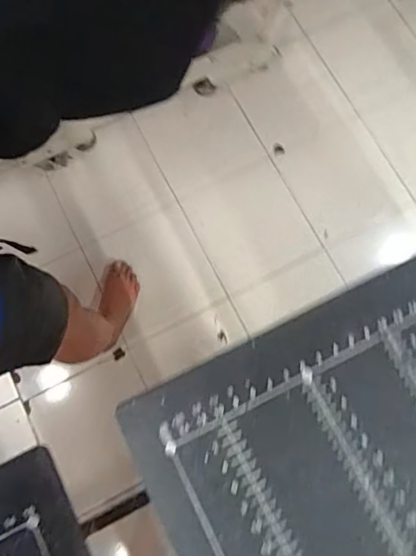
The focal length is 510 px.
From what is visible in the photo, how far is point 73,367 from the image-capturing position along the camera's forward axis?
54.54 inches

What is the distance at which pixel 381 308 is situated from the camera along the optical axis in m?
0.594

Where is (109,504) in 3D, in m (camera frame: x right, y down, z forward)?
(-0.245, 0.530, 1.282)

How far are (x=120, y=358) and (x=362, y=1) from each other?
139.8 cm

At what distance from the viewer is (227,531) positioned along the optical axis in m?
0.542

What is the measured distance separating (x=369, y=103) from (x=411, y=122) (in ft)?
0.464

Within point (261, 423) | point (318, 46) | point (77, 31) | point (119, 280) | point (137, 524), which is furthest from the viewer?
point (318, 46)

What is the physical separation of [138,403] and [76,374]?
89.7 centimetres

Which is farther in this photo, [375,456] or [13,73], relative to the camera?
[13,73]

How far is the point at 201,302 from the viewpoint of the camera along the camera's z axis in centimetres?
148.4

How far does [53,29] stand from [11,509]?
56.5 centimetres

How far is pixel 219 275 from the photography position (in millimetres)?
1508

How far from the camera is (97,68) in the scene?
0.670 meters

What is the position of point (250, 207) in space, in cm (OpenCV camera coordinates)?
(12.2, -22.4, 156.0)

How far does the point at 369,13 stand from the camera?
1.679 metres

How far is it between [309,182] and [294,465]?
1.140 metres

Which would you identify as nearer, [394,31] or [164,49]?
[164,49]

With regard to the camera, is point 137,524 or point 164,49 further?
point 137,524

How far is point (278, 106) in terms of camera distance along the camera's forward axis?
60.97 inches

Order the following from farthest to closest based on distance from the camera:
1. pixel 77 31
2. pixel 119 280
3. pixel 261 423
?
pixel 119 280 → pixel 77 31 → pixel 261 423

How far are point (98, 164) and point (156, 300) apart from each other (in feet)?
1.444

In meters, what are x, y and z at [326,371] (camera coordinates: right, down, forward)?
(0.120, 0.093, 0.577)

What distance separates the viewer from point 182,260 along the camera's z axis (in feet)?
4.905
